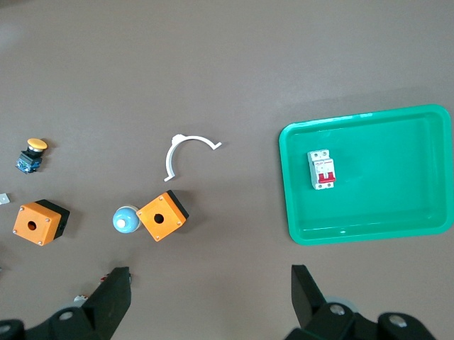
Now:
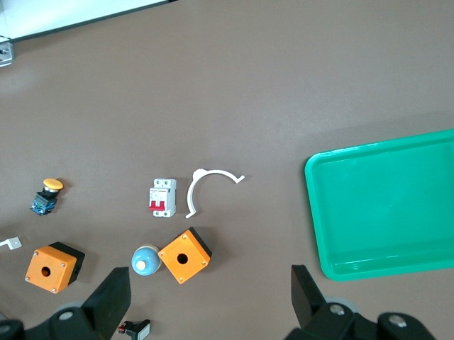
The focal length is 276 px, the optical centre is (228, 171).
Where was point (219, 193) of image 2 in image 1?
[197, 159]
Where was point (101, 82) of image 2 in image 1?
[82, 42]
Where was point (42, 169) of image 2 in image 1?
[26, 129]
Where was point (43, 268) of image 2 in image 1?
[29, 223]
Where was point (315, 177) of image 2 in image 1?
[289, 147]
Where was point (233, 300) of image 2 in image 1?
[207, 259]
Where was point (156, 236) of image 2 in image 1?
[136, 197]
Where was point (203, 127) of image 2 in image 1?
[183, 92]
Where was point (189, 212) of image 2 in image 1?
[167, 175]
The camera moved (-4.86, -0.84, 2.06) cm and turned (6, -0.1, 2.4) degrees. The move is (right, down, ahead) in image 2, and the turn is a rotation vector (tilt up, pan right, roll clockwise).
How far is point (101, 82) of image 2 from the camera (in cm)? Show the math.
In image 1: (82, 42)
Lens distortion: small
Without the rotation = (82, 42) rotated by (-6, 0.1, -2.4) degrees = (84, 82)
Disparity in x = 84 - 101 = -17 px
Pixels from centre = 84 - 228 = -144 px
Depth = (focal length × move right - pixels from centre × move ahead) / disparity = (276 × (-4.86) - (-144) × 2.06) / (-17) = (-1341.36 - (-296.64)) / (-17) = -1044.72 / (-17) = 61.5 cm
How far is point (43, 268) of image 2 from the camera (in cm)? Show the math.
In image 1: (29, 223)
Lens distortion: small
Without the rotation = (29, 223) rotated by (-6, 0.1, -2.4) degrees = (27, 262)
Disparity in x = 27 - 43 = -16 px
Pixels from centre = 27 - 228 = -201 px
Depth = (focal length × move right - pixels from centre × move ahead) / disparity = (276 × (-4.86) - (-201) × 2.06) / (-16) = (-1341.36 - (-414.06)) / (-16) = -927.3 / (-16) = 58.0 cm
